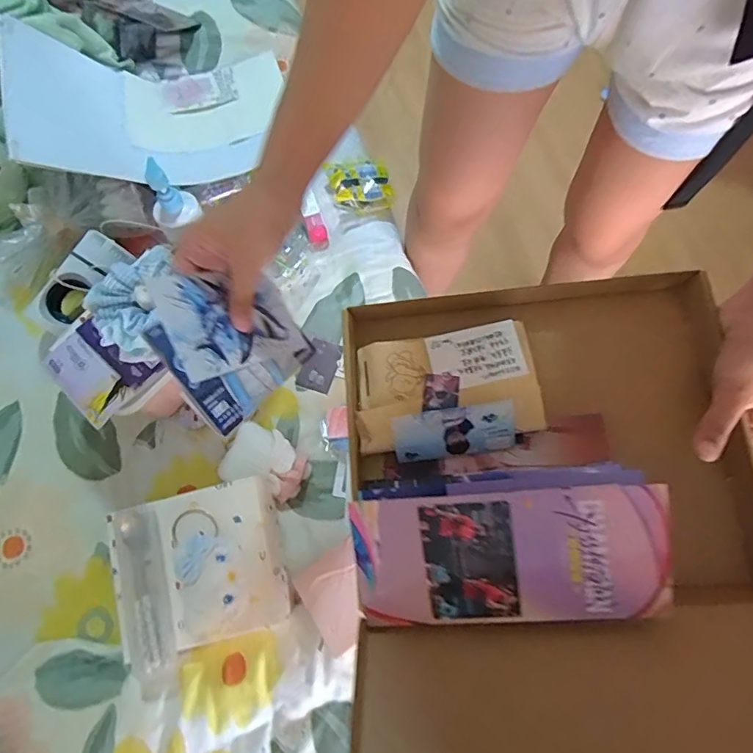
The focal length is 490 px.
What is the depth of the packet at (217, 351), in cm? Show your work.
Endpoints: (163, 266), (273, 391)
True size ≈ 14.5 cm
Size in pixels = √((273 − 163)² + (391 − 266)²) = 167 px
Distance from the camera = focal length × true size / size in pixels = 490 × 14.5 / 167 = 42.5 cm
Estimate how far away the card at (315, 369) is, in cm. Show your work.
Endpoints: (327, 341), (309, 390)
True size ≈ 8.4 cm
Size in pixels = √((327 − 309)² + (390 − 341)²) = 52 px
Distance from the camera = focal length × true size / size in pixels = 490 × 8.4 / 52 = 79.2 cm
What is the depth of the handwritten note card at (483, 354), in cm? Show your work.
Endpoints: (430, 366), (524, 345)
True size ≈ 8.5 cm
Size in pixels = √((524 − 430)² + (366 − 345)²) = 96 px
Distance from the camera = focal length × true size / size in pixels = 490 × 8.5 / 96 = 43.4 cm
